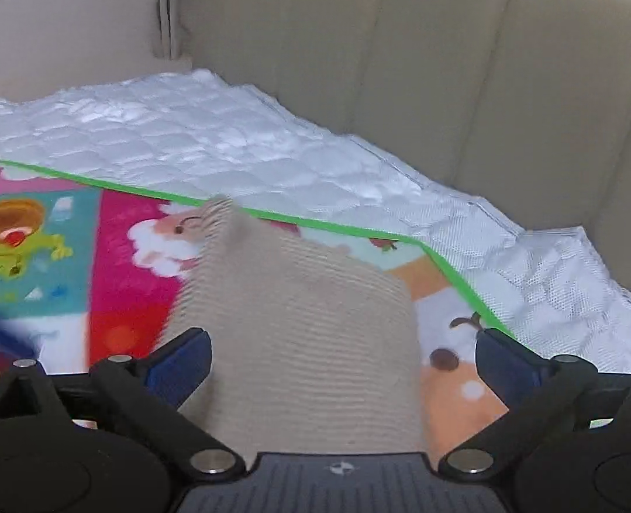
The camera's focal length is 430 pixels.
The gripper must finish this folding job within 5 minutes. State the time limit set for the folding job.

The time limit for the folding job is 5 minutes.

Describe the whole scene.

A beige ribbed cloth lies on a colorful mat with cartoon prints and a bright green edge. The mat is spread over a white quilted surface, with a beige padded panel behind it. Black gripper fingers with dark blue pads are visible at the bottom.

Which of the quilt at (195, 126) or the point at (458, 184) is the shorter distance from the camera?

It looks like the point at (458, 184) is nearer.

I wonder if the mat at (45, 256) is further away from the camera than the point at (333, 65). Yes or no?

No

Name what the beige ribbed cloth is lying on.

The colorful cartoon-print mat

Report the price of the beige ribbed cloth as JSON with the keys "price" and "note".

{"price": null, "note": "The price can't be told from the photo."}

